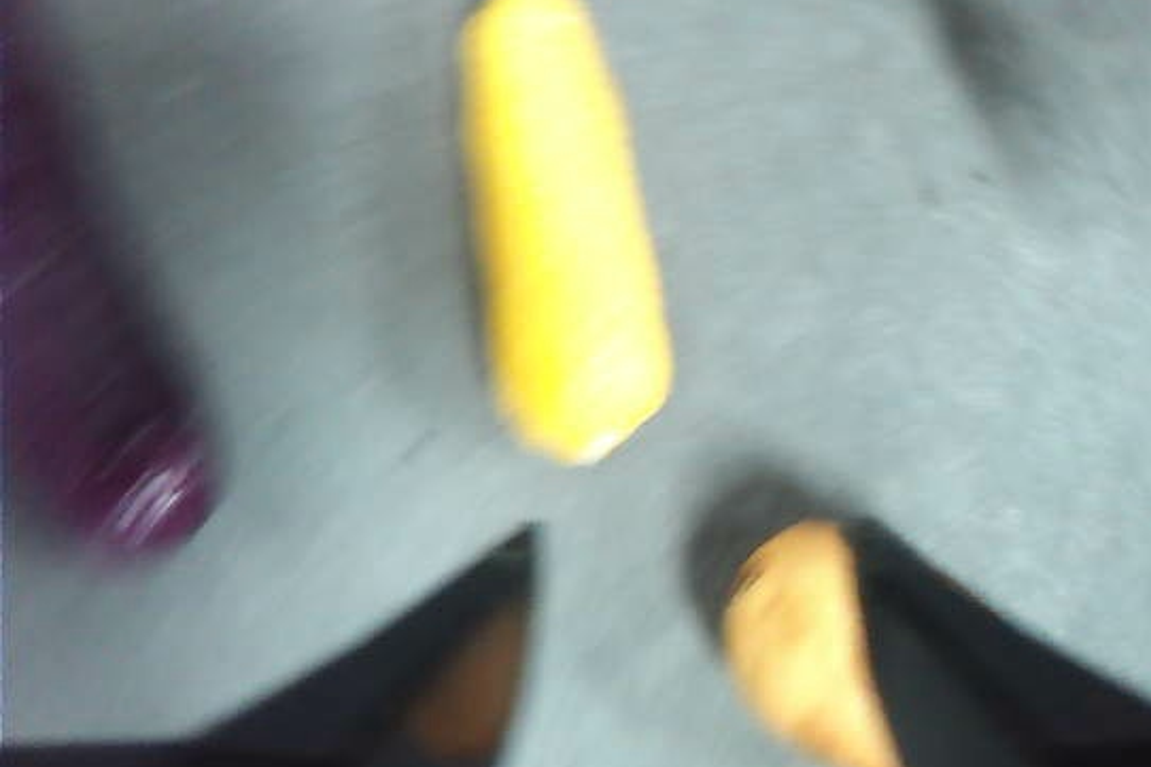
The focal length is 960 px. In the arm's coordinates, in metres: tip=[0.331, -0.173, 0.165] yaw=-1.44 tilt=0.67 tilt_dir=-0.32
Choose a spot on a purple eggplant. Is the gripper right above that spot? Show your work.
Purple eggplant: at (107, 440)
Going straight down, the gripper lands at: (518, 575)
Gap right in the image ≈ -0.097 m
Gap up in the image ≈ 0.029 m
Image right, in the arm's axes = (cos(yaw), sin(yaw)) = (cos(-1.44), sin(-1.44)) = (0.130, -0.991)
Image up, in the arm's axes = (-sin(yaw), cos(yaw)) = (0.991, 0.130)
Move = gap right × image right + gap up × image up = -0.097 × (0.130, -0.991) + 0.029 × (0.991, 0.130) = (0.016, 0.100) m
Goal = tip + move = (0.331, -0.173) + (0.016, 0.100) = (0.347, -0.073) m
Distance to move = √(0.016² + 0.100²) = 0.101 m
Lined up (within 0.02 m)? 0.101 ≥ 0.02, so no
